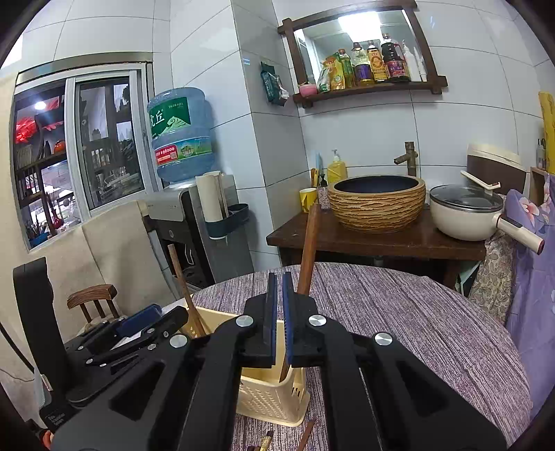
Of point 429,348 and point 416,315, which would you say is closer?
point 429,348

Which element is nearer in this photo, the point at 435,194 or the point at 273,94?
the point at 435,194

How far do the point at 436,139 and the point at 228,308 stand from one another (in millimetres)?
1038

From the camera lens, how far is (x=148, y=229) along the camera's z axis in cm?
87.6

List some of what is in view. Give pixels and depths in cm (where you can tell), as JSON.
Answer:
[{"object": "woven basin", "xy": [376, 203], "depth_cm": 58.6}, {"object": "pot", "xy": [465, 215]}, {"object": "chopstick", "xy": [309, 250], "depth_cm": 17.6}, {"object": "round table", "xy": [416, 312], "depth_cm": 31.4}, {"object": "caddy", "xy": [271, 399], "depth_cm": 14.3}]

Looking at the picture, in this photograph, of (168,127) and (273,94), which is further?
(273,94)

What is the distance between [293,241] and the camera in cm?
76.5

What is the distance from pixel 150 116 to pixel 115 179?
35.7cm

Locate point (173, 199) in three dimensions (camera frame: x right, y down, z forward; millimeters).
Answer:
(-369, -86, 689)

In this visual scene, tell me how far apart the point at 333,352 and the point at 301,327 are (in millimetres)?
20

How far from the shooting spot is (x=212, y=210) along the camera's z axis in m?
0.71

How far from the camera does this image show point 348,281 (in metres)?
0.46

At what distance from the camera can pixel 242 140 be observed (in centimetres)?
79.8

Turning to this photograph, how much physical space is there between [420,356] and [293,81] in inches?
47.75

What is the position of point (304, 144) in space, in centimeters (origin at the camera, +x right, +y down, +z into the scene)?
(13.9, -42.3, 107.7)

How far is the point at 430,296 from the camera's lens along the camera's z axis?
337mm

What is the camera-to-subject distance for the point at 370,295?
399 millimetres

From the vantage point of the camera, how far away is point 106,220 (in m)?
0.70
